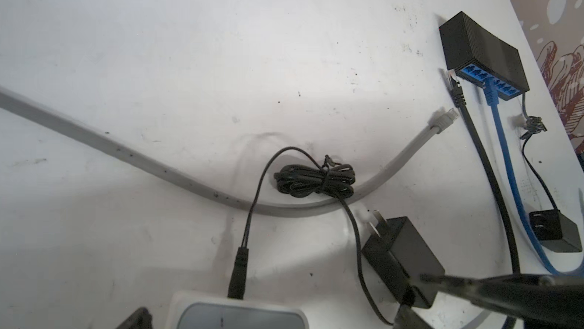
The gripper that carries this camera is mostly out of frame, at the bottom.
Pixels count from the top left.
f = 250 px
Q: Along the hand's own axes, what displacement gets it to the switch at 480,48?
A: right: 270 mm, up: 82 mm, forward: 283 mm
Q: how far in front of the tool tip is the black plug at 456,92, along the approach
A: 246 mm
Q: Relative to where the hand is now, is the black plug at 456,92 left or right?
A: right
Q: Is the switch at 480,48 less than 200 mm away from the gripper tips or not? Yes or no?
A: no
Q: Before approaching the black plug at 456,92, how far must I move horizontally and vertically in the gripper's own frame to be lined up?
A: right: 229 mm, up: 38 mm
